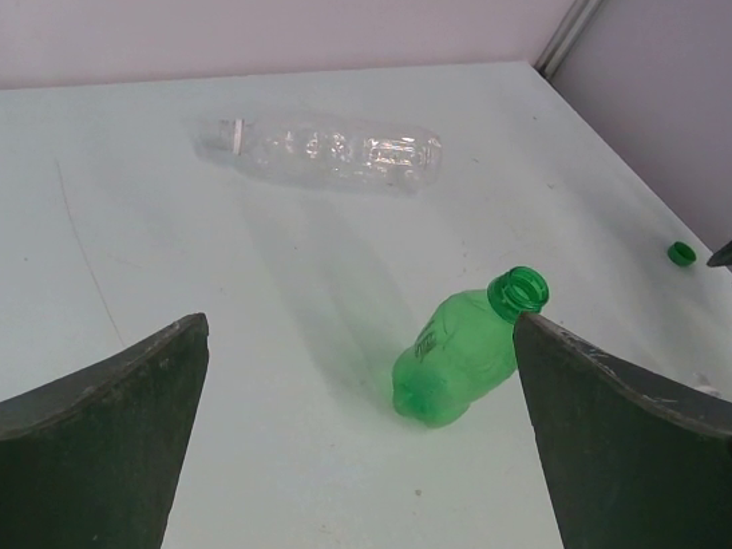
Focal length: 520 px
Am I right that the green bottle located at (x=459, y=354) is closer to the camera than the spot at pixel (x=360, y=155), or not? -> yes
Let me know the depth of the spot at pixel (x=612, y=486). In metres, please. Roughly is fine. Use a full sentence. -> From the lens, the spot at pixel (x=612, y=486) is about 0.09 metres away.
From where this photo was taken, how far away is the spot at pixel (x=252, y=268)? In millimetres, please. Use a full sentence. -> The estimated depth of the spot at pixel (x=252, y=268) from the camera is 428 millimetres.
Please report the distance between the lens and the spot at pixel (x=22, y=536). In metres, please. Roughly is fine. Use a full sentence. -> The estimated depth of the spot at pixel (x=22, y=536) from the camera is 0.07 metres.
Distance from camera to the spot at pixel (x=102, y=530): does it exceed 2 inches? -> yes
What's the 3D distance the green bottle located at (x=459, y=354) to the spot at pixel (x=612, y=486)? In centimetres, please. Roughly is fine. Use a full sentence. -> The distance separating the green bottle located at (x=459, y=354) and the spot at pixel (x=612, y=486) is roughly 22 centimetres.
